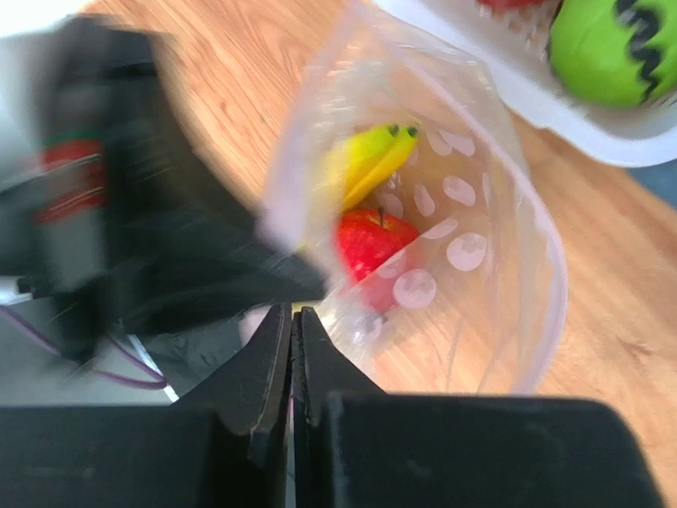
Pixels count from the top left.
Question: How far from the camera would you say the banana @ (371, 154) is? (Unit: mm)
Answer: The depth is 354 mm.

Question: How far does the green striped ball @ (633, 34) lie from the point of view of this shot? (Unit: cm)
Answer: Around 28.2 cm.

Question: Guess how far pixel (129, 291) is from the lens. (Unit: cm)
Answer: Depth: 15.8 cm.

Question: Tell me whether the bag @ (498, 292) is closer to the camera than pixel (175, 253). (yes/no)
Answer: no

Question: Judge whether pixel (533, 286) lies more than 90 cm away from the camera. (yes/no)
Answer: no

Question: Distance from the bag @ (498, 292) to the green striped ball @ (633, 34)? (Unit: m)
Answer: Somewhere around 0.192 m.

